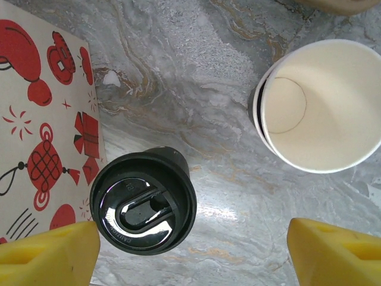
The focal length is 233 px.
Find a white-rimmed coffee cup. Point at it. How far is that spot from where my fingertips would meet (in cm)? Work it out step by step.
Where the fingertips would meet: at (194, 231), depth ≈ 9.3 cm
White-rimmed coffee cup: at (321, 104), depth ≈ 22.5 cm
Forward = object depth − fingertip depth = 22.5 − 9.3 = 13.2 cm
Right of the fingertips ≈ 12.6 cm
Down from the fingertips ≈ -7.3 cm
Straight-line distance = √(forward² + right² + down²) = √(13.2² + 12.6² + (-7.3)²) = 19.7 cm
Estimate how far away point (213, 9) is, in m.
0.263
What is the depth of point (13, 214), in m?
0.146
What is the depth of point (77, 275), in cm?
7.8
